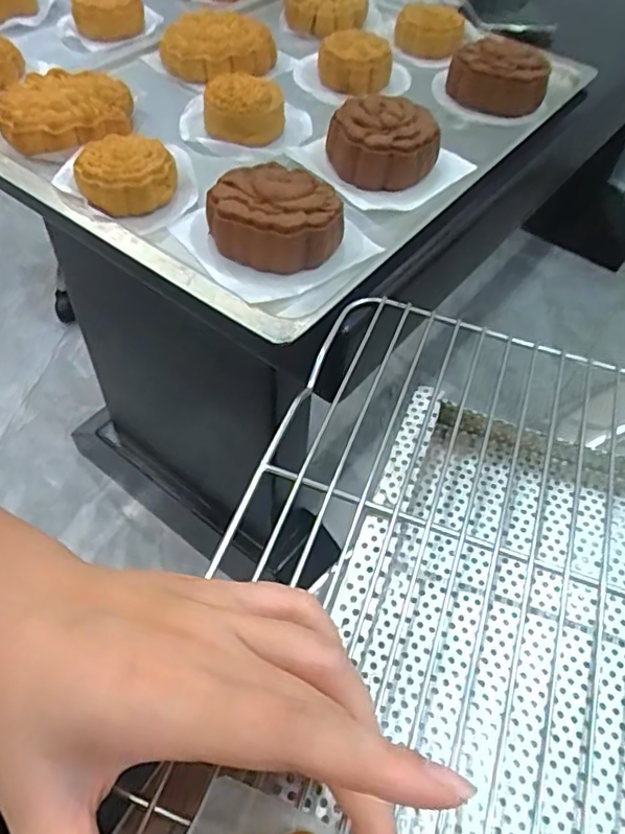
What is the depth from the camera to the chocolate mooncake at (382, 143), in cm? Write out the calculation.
Opposite edges: (325, 143), (440, 143)
Actual size across the view ≈ 7.8 cm
Apparent size = 440 − 325 = 115 px
Focal length ≈ 620 px
Depth = focal length × actual size ÷ apparent size = 620 × 7.8 ÷ 115 = 42.1 cm
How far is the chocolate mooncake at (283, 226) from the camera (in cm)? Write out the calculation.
Opposite edges: (206, 219), (344, 219)
Actual size across the view ≈ 8.2 cm
Apparent size = 344 − 206 = 138 px
Depth = focal length × actual size ÷ apparent size = 620 × 8.2 ÷ 138 = 36.8 cm
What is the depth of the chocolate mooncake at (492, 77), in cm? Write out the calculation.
Opposite edges: (449, 65), (547, 90)
Actual size across the view ≈ 8.0 cm
Apparent size = √((547 − 449)² + (90 − 65)²) = 101 px
Depth = focal length × actual size ÷ apparent size = 620 × 8.0 ÷ 101 = 49.1 cm
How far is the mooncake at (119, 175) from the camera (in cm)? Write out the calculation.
Opposite edges: (74, 175), (177, 175)
Actual size across the view ≈ 6.6 cm
Apparent size = 177 − 74 = 103 px
Depth = focal length × actual size ÷ apparent size = 620 × 6.6 ÷ 103 = 39.7 cm
